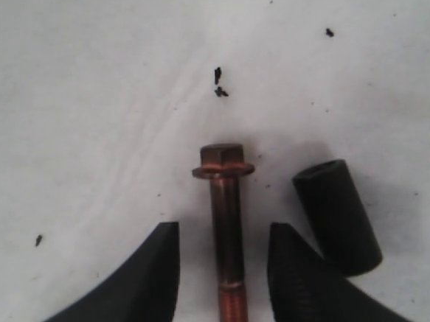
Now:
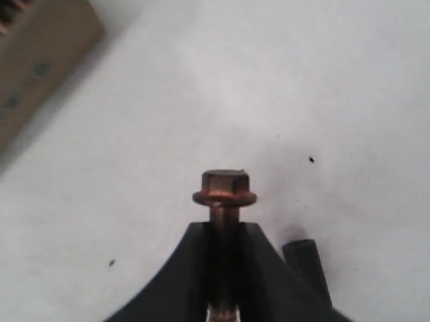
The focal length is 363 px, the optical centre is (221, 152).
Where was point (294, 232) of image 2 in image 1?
[312, 153]
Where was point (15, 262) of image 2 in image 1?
out of view
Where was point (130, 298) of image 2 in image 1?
[76, 286]
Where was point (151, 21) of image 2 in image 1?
out of view
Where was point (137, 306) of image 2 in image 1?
on the gripper
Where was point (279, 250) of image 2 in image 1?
[291, 184]
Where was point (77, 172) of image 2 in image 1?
out of view
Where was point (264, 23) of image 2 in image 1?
out of view
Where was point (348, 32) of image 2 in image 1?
out of view
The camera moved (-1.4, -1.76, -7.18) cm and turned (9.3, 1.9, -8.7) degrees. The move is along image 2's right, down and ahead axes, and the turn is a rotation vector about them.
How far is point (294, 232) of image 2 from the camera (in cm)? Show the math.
Same point in image 1: (312, 153)
Lens distortion: small
With the camera's turn undone = (312, 153) rotated by (-9.3, -1.9, 8.7) degrees = (295, 225)
Parallax in y = 225 - 232 = -7 px, too small to triangulate
Depth by eye ≈ 19.2 cm
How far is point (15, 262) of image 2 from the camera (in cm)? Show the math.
Same point in image 1: out of view, so can't triangulate
Depth by eye ≈ 18.4 cm
